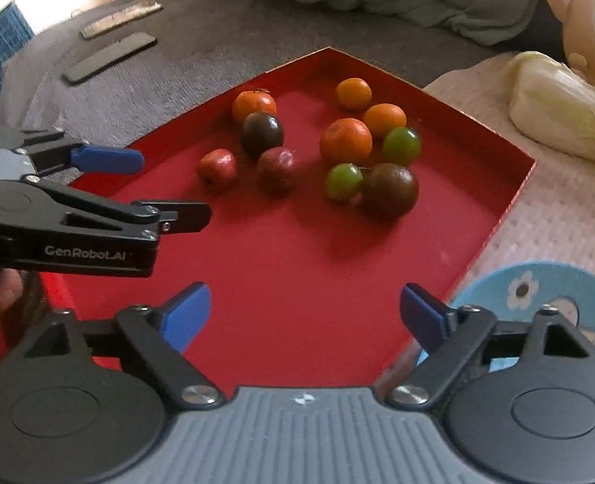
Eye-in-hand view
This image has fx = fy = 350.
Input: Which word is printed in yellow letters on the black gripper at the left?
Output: The letters are white, not yellow; they read GenRobot.AI
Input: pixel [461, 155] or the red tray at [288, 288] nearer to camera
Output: the red tray at [288, 288]
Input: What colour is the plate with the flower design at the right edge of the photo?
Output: Light blue
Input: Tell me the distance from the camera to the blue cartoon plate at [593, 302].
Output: 7.3 inches
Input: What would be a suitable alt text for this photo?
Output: Robot grippers reach over a shallow red tray holding small round fruits of various colours.
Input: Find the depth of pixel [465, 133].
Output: 10.6 inches
